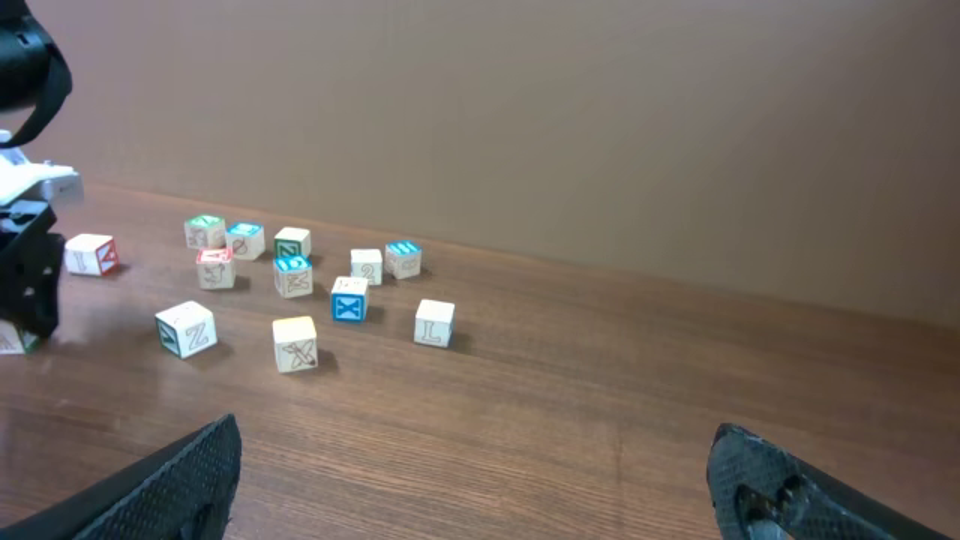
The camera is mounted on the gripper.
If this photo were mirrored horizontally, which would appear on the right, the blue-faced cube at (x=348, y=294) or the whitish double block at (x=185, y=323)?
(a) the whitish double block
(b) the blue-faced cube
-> (a) the whitish double block
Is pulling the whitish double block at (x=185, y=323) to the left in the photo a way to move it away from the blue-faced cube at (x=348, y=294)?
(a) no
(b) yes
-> (b) yes
